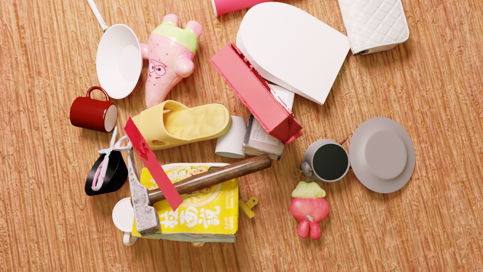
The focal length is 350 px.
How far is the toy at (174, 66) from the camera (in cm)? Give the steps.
Edge pixels: (169, 14), (150, 107)
Real size across the view ≈ 22.8 cm
Size in pixels = √((169 − 150)² + (107 − 14)²) = 95 px
Depth = focal length × real size ÷ size in pixels = 350 × 22.8 ÷ 95 = 84.0 cm
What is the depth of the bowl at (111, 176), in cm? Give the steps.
Edge pixels: (112, 150), (111, 192)
Real size across the view ≈ 9.6 cm
Size in pixels = √((112 − 111)² + (192 − 150)²) = 42 px
Depth = focal length × real size ÷ size in pixels = 350 × 9.6 ÷ 42 = 80.0 cm
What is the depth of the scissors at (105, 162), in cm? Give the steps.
Edge pixels: (127, 135), (91, 188)
Real size across the view ≈ 14.4 cm
Size in pixels = √((127 − 91)² + (188 − 135)²) = 64 px
Depth = focal length × real size ÷ size in pixels = 350 × 14.4 ÷ 64 = 78.8 cm
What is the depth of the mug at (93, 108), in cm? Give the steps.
Edge pixels: (69, 112), (117, 112)
Real size across the view ≈ 11.5 cm
Size in pixels = 117 − 69 = 48 px
Depth = focal length × real size ÷ size in pixels = 350 × 11.5 ÷ 48 = 83.9 cm
